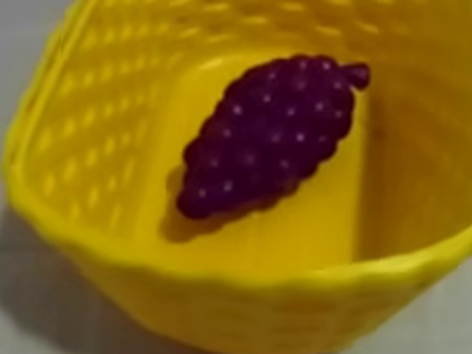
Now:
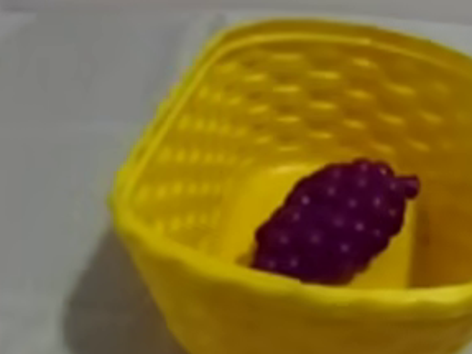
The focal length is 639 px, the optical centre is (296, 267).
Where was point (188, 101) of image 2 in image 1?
[93, 11]
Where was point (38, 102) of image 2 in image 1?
out of view
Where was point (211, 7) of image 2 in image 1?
out of view
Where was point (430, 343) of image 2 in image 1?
[380, 306]
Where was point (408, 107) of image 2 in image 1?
out of view
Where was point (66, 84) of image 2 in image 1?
out of view
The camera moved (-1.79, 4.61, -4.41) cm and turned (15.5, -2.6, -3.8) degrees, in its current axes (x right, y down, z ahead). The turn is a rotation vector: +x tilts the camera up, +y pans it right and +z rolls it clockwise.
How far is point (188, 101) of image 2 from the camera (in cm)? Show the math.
Same point in image 1: (93, 11)
Lens distortion: too large to triangulate
Depth by eye ≈ 35.2 cm
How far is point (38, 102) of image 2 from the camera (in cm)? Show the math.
Same point in image 1: out of view, so can't triangulate
Depth by eye ≈ 51.7 cm
